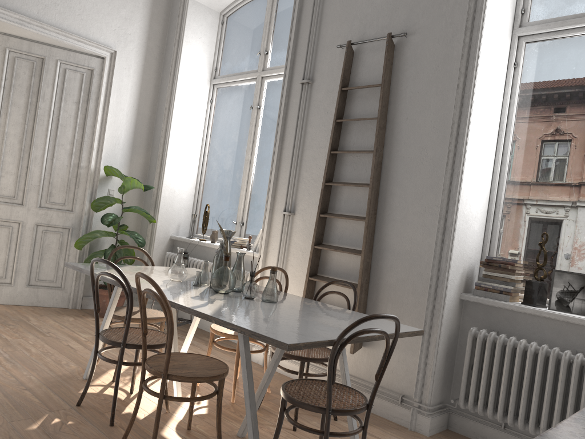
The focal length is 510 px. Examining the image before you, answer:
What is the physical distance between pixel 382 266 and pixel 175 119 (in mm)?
3368

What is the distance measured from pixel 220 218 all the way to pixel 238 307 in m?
3.28

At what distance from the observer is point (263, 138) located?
18.2 feet

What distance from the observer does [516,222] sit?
11.8ft

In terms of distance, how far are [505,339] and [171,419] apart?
2.13 metres

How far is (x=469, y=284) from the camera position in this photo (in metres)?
3.61

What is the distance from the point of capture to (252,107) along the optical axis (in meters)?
5.68

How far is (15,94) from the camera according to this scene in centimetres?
534

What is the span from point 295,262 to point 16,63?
3.69 m

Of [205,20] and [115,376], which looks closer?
[115,376]

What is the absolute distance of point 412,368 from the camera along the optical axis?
3.49 metres

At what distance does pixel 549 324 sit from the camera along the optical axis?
3171 mm

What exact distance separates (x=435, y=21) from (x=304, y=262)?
6.90 feet

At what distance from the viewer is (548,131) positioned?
3.52m

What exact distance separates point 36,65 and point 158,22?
149 centimetres

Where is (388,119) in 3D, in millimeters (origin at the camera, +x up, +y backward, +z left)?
(790, -3827, -727)

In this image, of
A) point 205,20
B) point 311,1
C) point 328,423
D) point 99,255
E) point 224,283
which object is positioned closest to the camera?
point 328,423

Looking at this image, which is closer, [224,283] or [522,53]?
[224,283]

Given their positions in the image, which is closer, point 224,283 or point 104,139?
point 224,283

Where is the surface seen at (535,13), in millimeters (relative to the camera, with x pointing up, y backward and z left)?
(1521, -3663, -1753)

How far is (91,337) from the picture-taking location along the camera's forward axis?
180 inches

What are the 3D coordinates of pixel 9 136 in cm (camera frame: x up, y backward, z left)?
(92, -534, 298)

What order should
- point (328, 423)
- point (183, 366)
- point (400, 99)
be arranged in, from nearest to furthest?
point (328, 423) → point (183, 366) → point (400, 99)
